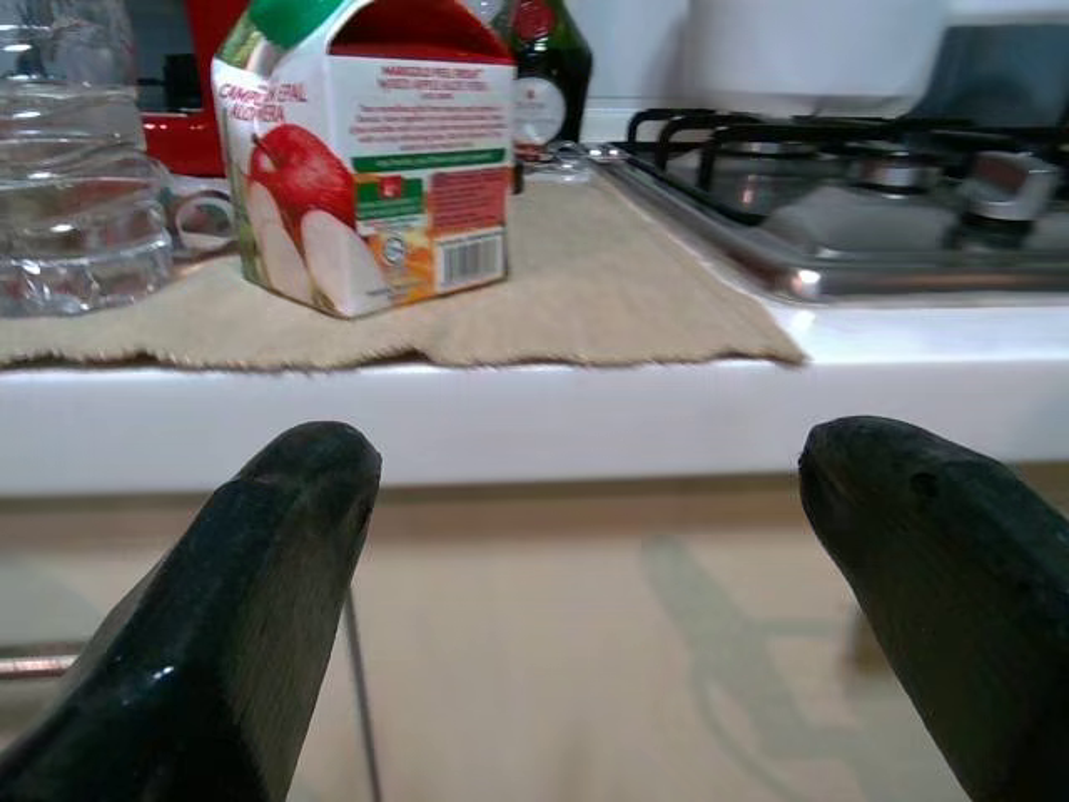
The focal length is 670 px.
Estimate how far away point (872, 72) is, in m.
0.464
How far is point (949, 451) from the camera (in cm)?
7.6
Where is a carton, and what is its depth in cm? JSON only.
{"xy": [369, 167], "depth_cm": 18.5}
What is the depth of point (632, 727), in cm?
26.5
